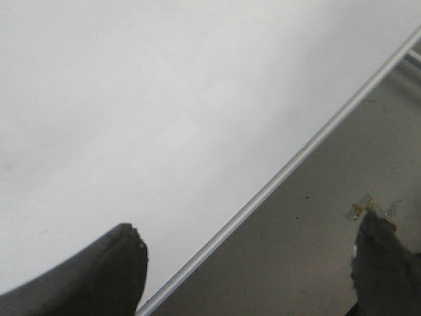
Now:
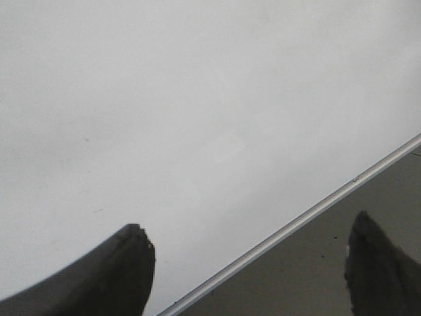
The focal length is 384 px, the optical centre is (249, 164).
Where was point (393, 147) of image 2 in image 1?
[333, 108]
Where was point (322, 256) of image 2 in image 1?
[296, 217]
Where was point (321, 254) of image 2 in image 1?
[295, 215]
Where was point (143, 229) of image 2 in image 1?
on the gripper
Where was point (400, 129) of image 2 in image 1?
[337, 88]
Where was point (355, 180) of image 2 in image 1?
[302, 148]
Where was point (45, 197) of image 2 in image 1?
out of view
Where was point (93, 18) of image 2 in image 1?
out of view
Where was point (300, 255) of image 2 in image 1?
[274, 220]
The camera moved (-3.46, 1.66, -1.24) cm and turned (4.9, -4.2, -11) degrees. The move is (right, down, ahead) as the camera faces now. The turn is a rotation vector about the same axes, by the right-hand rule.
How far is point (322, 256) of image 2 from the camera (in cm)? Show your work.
In image 1: (296, 217)
Lens distortion: small
Without the rotation = (296, 217) rotated by (-4.9, 4.2, 11) degrees = (311, 263)
Parallax in x = 311 - 322 = -11 px
Pixels from centre = 311 - 249 = 62 px
Depth = (focal length * move right - pixels from centre * move ahead) / parallax = (384 * (-3.46) - 62 * (-1.24)) / (-11) = (-1328.64 - (-76.88)) / (-11) = -1251.76 / (-11) = 113.8 cm
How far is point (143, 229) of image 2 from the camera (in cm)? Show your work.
In image 1: it moves with the camera, so can't triangulate
Depth: about 11.0 cm
